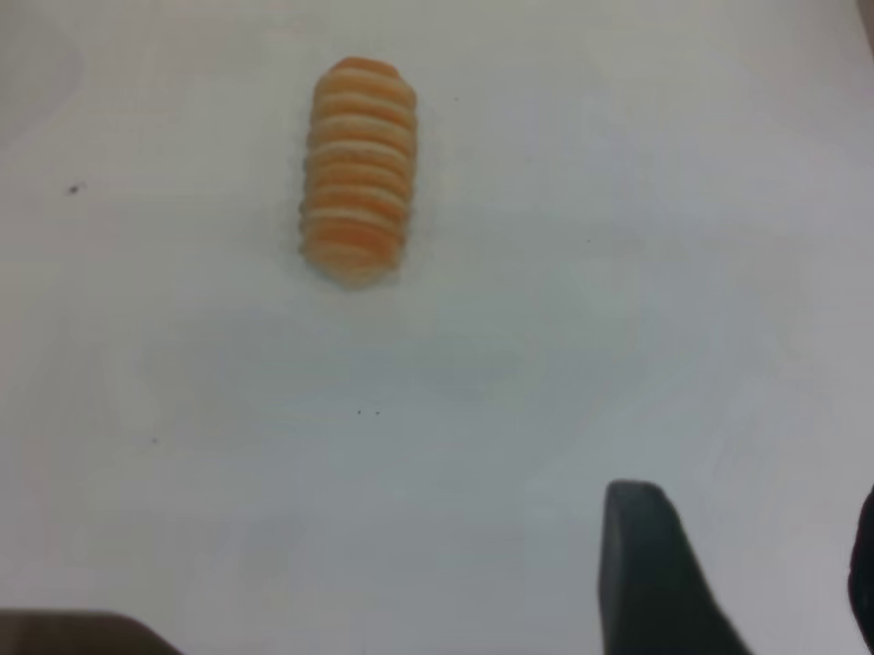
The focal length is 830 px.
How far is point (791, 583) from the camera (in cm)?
41.3
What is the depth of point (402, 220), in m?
0.47
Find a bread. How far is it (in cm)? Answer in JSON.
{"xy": [358, 169], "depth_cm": 46.6}
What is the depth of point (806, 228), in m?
0.51
